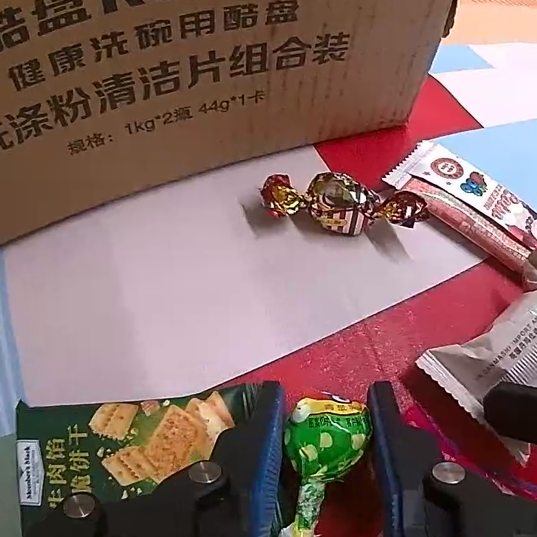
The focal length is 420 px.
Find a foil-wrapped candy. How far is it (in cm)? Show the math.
Location: (343, 205)
Endpoints: (265, 182), (413, 223)
Span in pixels = √((413 - 265)² + (223 - 182)²) = 154 px
Real span ≈ 5.6 cm
Depth = focal length · real span / span in pixels = 420 · 5.6 / 154 = 15.3 cm
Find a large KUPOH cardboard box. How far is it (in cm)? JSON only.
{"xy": [57, 20], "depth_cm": 7.9}
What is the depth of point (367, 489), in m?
0.119
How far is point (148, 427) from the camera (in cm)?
11.0
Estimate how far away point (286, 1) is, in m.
0.108
